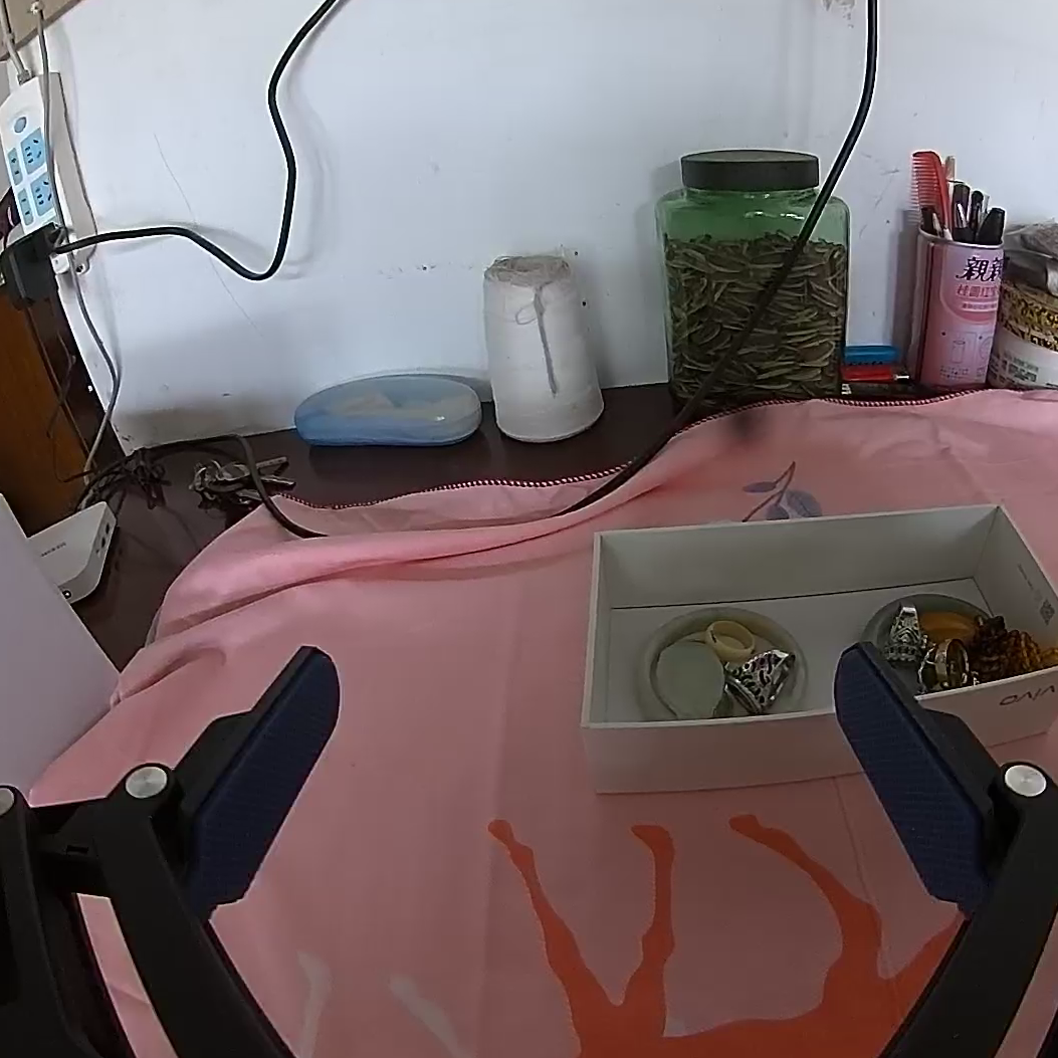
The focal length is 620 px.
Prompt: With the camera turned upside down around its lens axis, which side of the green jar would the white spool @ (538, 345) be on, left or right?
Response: right

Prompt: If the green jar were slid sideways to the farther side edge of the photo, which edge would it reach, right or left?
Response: left

